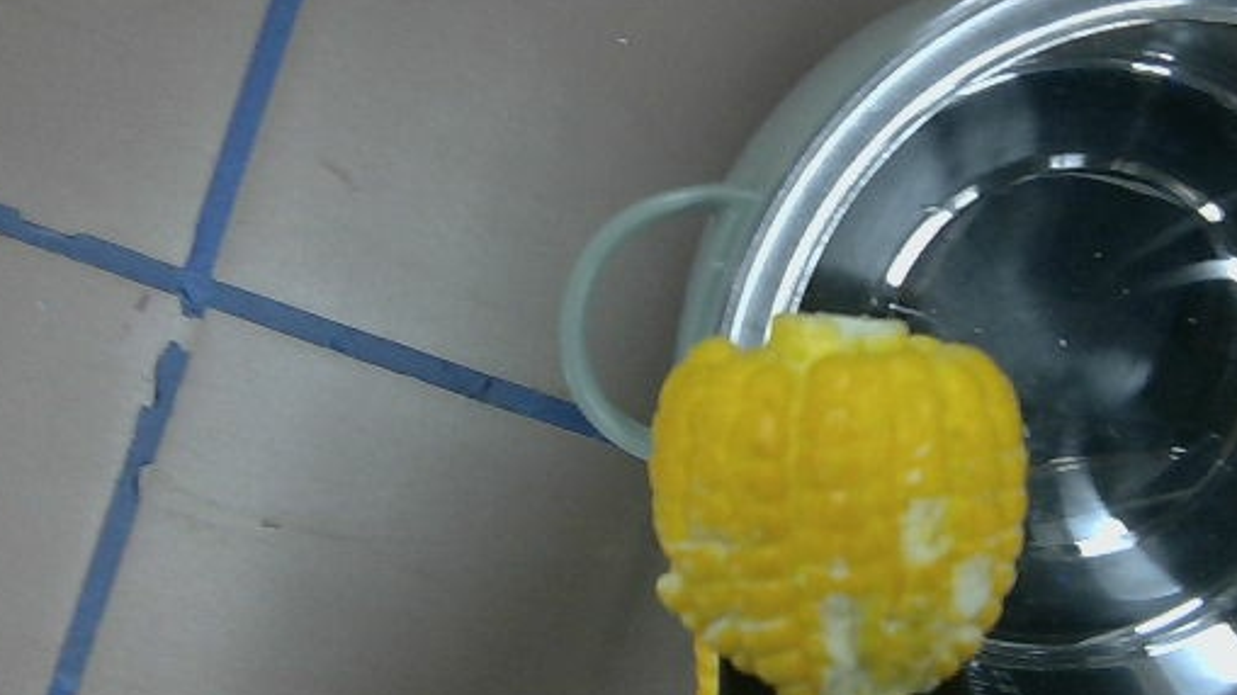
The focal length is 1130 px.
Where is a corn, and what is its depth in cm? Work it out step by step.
Pixel: (842, 465)
Opposite edges: (662, 600), (1002, 600)
Span in pixels = 1002 − 662 = 340 px
True span ≈ 4.1 cm
Distance from the camera = focal length × true span / span in pixels = 1130 × 4.1 / 340 = 13.6 cm
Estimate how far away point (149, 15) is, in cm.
37.4
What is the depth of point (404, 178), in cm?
38.6
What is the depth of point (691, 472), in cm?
13.5
